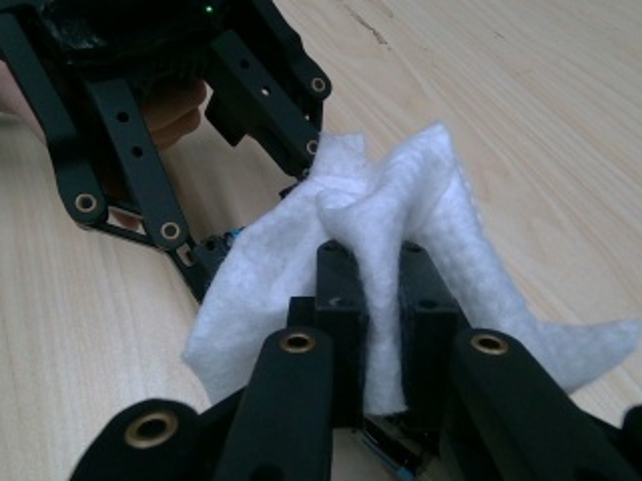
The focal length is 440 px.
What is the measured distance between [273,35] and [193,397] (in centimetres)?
13.2

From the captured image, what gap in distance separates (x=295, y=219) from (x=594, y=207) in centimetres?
19.3

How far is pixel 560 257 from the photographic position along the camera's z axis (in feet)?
0.662

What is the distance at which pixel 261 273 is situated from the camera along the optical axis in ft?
0.288

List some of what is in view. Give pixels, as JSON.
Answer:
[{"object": "white wipe", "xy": [402, 231]}]

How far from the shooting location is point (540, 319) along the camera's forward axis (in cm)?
18.3

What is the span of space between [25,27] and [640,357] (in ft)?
0.788

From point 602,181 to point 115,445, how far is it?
256 millimetres

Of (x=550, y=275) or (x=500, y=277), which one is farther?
(x=550, y=275)

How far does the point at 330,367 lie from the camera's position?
0.202 feet

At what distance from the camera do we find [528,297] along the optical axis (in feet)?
0.622

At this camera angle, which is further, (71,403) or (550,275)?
(550,275)

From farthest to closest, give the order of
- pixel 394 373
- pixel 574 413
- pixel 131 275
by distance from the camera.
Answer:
pixel 131 275, pixel 394 373, pixel 574 413

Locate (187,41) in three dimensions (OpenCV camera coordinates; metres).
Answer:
(-0.041, -0.061, 0.133)

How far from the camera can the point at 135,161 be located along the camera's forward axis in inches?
4.70

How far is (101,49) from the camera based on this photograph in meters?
0.117

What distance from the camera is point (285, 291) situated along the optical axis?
89 millimetres

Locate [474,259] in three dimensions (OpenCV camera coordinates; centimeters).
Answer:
(3.4, 0.4, 9.7)
